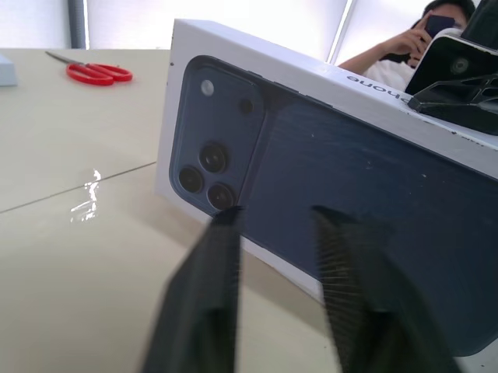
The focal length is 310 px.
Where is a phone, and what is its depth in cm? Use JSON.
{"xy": [438, 23], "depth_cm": 89.6}
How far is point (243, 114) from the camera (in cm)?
17.2
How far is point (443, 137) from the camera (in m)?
0.128
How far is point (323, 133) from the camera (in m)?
0.152
